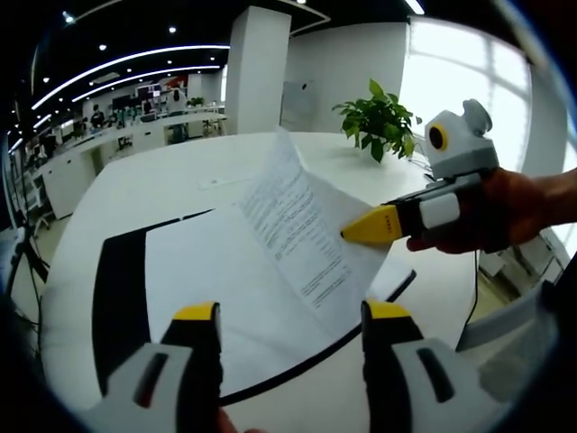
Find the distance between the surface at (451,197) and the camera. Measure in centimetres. 10.3 cm
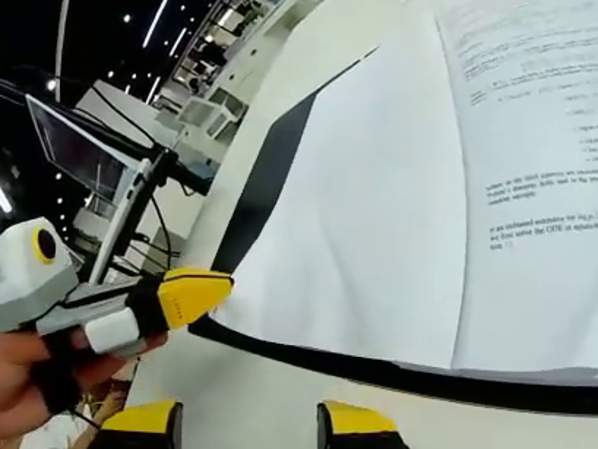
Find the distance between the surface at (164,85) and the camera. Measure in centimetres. 479.3 cm
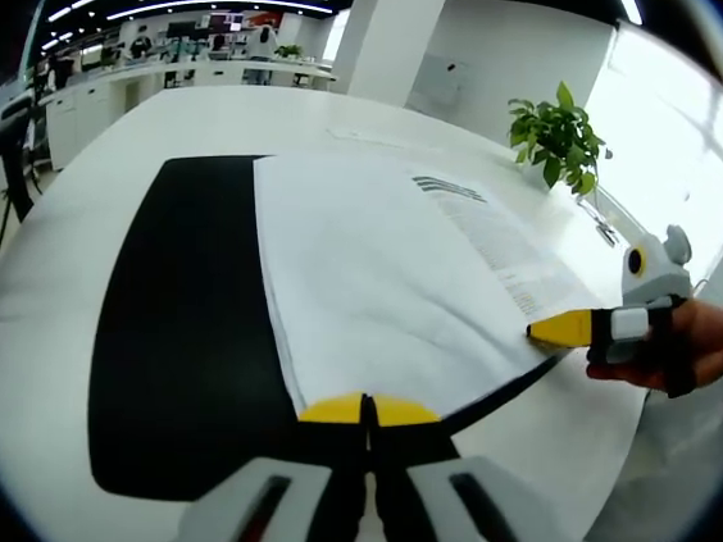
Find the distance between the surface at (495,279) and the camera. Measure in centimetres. 21.8 cm
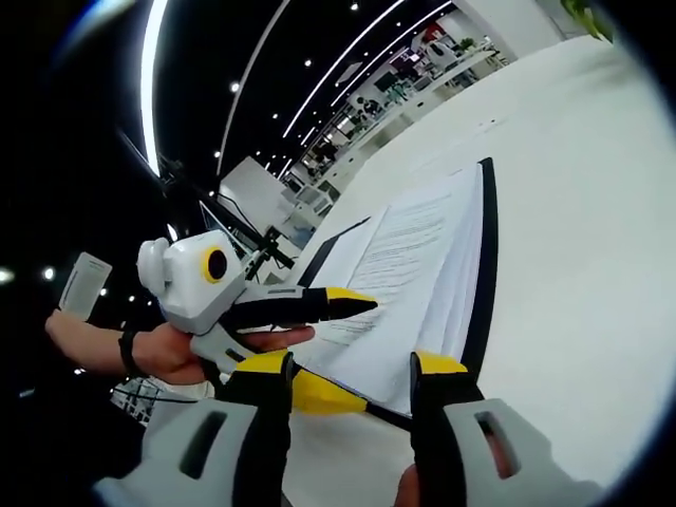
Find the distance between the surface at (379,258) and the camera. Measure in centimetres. 29.8 cm
